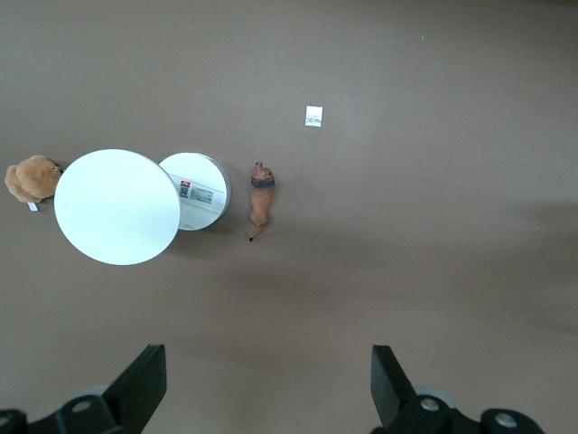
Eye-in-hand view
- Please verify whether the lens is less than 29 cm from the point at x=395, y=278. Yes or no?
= No
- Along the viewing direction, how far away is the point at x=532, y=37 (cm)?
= 51.2
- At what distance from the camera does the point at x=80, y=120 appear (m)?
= 0.540
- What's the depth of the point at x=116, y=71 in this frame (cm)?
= 52.7
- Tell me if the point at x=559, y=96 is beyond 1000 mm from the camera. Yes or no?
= No
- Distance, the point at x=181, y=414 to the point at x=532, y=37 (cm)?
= 84.0
